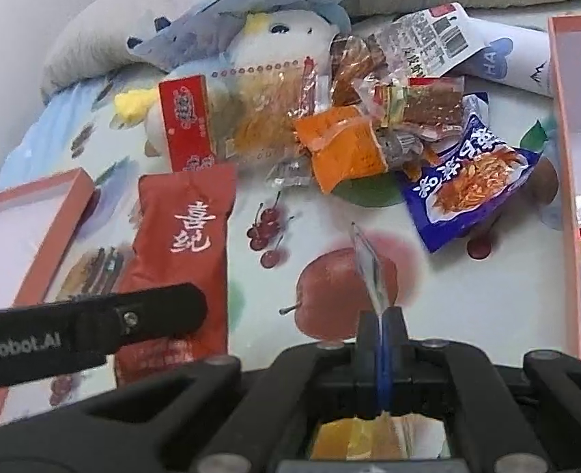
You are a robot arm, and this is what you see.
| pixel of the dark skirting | Not visible |
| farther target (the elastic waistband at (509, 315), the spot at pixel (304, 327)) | Not in this picture |
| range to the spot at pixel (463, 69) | 45.8 centimeters |
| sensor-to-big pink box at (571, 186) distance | 22.3 centimeters |
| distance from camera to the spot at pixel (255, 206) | 48.9 centimeters |
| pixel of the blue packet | (469, 186) |
